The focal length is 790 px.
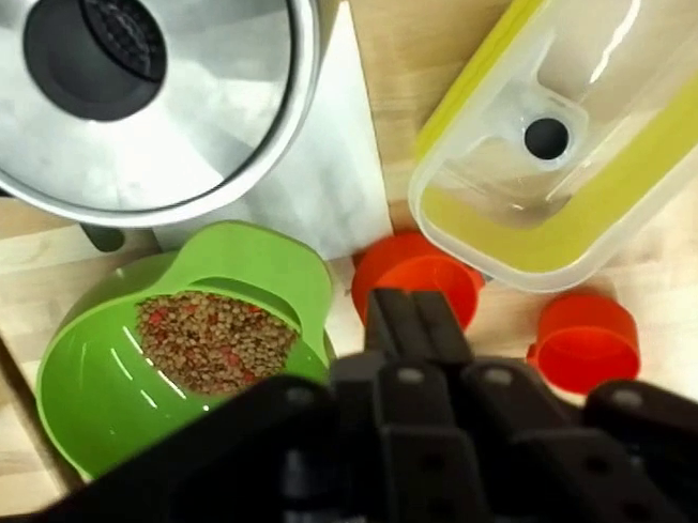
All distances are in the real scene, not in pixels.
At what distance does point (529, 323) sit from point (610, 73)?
17.4 cm

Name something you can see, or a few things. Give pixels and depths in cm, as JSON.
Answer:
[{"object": "kettle", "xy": [100, 42], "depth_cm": 19.6}, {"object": "green bowl", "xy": [93, 405], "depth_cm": 49.9}]

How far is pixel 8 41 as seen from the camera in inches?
7.71

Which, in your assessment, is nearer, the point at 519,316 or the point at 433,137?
the point at 433,137

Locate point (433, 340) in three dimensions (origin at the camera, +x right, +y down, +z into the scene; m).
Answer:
(0.015, 0.014, 0.146)

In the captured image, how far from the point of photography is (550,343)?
518 mm

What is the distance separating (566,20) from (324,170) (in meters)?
0.152

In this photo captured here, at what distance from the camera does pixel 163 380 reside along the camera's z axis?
0.546 metres

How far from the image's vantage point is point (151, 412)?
544 mm

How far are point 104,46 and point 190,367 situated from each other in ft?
1.201

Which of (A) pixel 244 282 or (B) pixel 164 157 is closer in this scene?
(B) pixel 164 157

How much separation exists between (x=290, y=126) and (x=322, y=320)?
25.3cm

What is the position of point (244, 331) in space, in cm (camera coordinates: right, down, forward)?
(-6.8, 4.5, 50.6)

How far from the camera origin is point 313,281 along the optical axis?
1.518ft

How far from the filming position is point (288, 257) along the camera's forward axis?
0.462m

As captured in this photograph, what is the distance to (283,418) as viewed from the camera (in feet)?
0.370

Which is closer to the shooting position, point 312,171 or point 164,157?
point 164,157

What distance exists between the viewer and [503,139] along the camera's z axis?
1.445 feet
